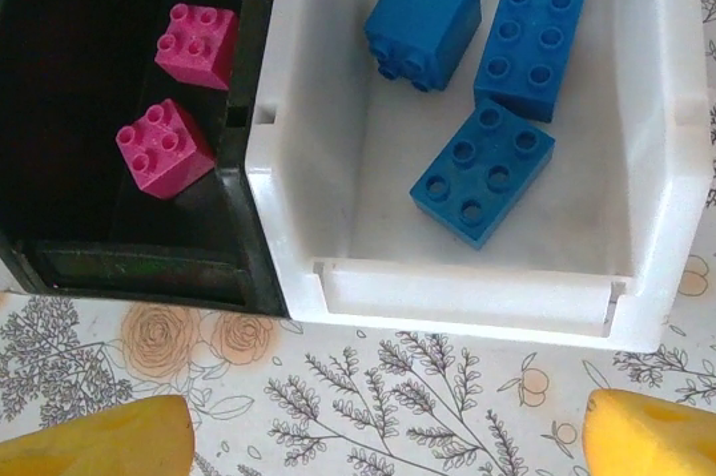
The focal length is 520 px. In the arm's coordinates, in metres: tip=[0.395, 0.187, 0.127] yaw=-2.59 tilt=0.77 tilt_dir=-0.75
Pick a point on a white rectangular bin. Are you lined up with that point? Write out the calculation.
White rectangular bin: at (631, 234)
Going straight down, the gripper lands at: (458, 399)
Offset right in the image ≈ 0.058 m
Offset up in the image ≈ 0.047 m
Image right, in the arm's axes = (cos(yaw), sin(yaw)) = (cos(-2.59), sin(-2.59)) = (-0.852, -0.524)
Image up, in the arm's axes = (-sin(yaw), cos(yaw)) = (0.524, -0.852)
Move = offset right * image right + offset up * image up = 0.058 * (-0.852, -0.524) + 0.047 * (0.524, -0.852) = (-0.025, -0.070) m
Target = tip + move = (0.395, 0.187) + (-0.025, -0.070) = (0.370, 0.117) m
Distance to move = sqrt((-0.025)^2 + (-0.070)^2) = 0.074 m
Lined up (within 0.02 m)? 0.074 >= 0.02, so no
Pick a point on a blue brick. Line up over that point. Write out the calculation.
Blue brick: at (423, 21)
Going straight down, the gripper lands at: (458, 399)
Offset right in the image ≈ -0.001 m
Offset up in the image ≈ 0.138 m
Image right, in the arm's axes = (cos(yaw), sin(yaw)) = (cos(-2.59), sin(-2.59)) = (-0.852, -0.524)
Image up, in the arm's axes = (-sin(yaw), cos(yaw)) = (0.524, -0.852)
Move = offset right * image right + offset up * image up = -0.001 * (-0.852, -0.524) + 0.138 * (0.524, -0.852) = (0.073, -0.117) m
Target = tip + move = (0.395, 0.187) + (0.073, -0.117) = (0.468, 0.070) m
Distance to move = sqrt(0.073^2 + (-0.117)^2) = 0.138 m
Lined up before the move (within 0.02 m)? 0.138 >= 0.02, so no
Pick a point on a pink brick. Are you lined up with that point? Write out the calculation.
Pink brick: at (163, 148)
Going straight down, the gripper lands at: (458, 399)
Offset right in the image ≈ -0.118 m
Offset up in the image ≈ 0.104 m
Image right, in the arm's axes = (cos(yaw), sin(yaw)) = (cos(-2.59), sin(-2.59)) = (-0.852, -0.524)
Image up, in the arm's axes = (-sin(yaw), cos(yaw)) = (0.524, -0.852)
Move = offset right * image right + offset up * image up = -0.118 * (-0.852, -0.524) + 0.104 * (0.524, -0.852) = (0.155, -0.027) m
Target = tip + move = (0.395, 0.187) + (0.155, -0.027) = (0.550, 0.160) m
Distance to move = sqrt(0.155^2 + (-0.027)^2) = 0.157 m
Lined up (within 0.02 m)? 0.157 >= 0.02, so no
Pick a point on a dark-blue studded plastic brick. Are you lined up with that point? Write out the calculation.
Dark-blue studded plastic brick: at (530, 41)
Going straight down, the gripper lands at: (458, 399)
Offset right in the image ≈ 0.038 m
Offset up in the image ≈ 0.132 m
Image right, in the arm's axes = (cos(yaw), sin(yaw)) = (cos(-2.59), sin(-2.59)) = (-0.852, -0.524)
Image up, in the arm's axes = (-sin(yaw), cos(yaw)) = (0.524, -0.852)
Move = offset right * image right + offset up * image up = 0.038 * (-0.852, -0.524) + 0.132 * (0.524, -0.852) = (0.037, -0.132) m
Target = tip + move = (0.395, 0.187) + (0.037, -0.132) = (0.432, 0.055) m
Distance to move = sqrt(0.037^2 + (-0.132)^2) = 0.137 m
Lined up (within 0.02 m)? 0.137 >= 0.02, so no
